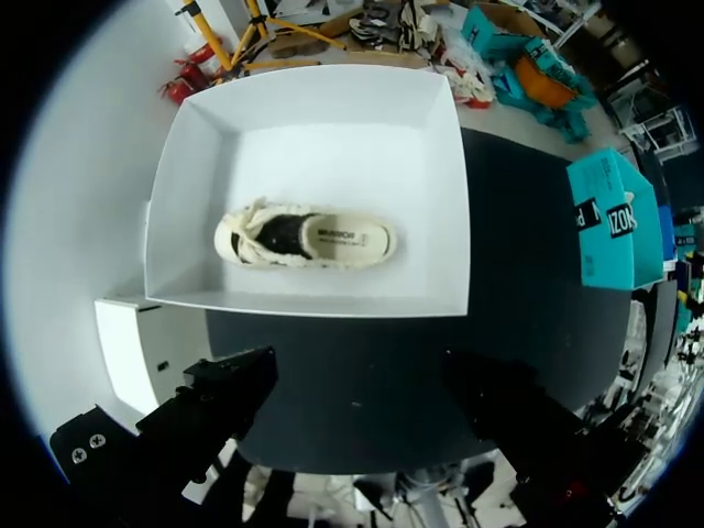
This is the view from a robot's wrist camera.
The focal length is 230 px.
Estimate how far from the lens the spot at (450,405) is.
34.7 centimetres.

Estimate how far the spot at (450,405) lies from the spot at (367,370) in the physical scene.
17.5 centimetres.

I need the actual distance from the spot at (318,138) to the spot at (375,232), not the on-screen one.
19.3 centimetres.

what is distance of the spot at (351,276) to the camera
34.4 centimetres.

